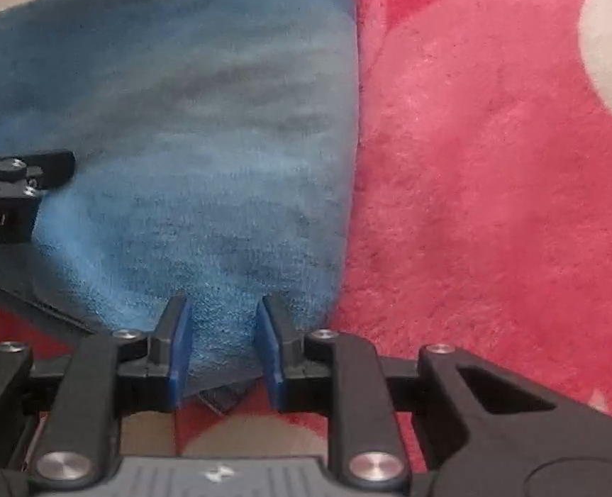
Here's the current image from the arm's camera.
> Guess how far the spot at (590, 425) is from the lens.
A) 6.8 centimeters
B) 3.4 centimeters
A)
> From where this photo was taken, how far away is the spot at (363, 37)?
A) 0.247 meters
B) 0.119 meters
A)
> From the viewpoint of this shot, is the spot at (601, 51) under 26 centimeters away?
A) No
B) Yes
B)
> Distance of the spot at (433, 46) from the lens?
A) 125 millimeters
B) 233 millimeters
B)
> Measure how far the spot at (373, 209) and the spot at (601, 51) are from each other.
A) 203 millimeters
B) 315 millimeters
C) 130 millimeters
C)
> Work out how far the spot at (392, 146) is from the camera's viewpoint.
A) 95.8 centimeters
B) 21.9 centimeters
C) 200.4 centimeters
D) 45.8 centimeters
B)
